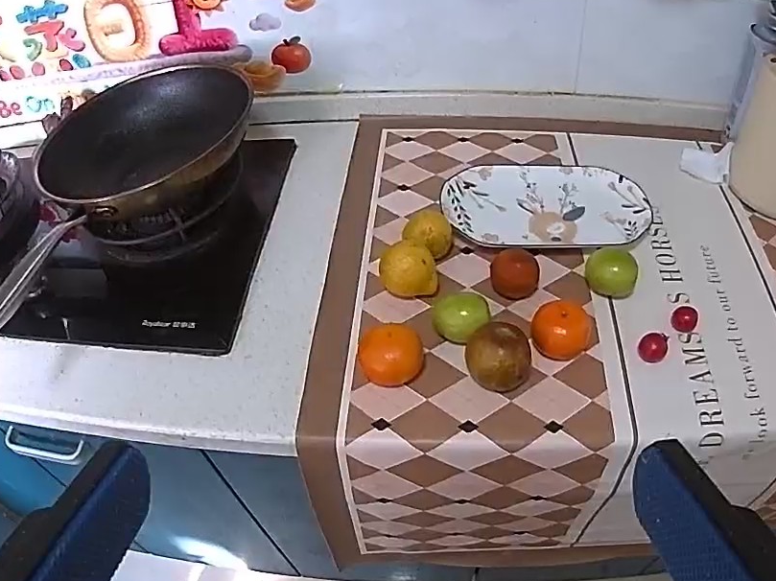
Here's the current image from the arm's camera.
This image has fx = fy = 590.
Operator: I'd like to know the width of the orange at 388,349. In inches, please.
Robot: 2.5
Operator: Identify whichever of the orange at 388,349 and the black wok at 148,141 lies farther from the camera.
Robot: black wok
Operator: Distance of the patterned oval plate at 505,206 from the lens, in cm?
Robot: 75.9
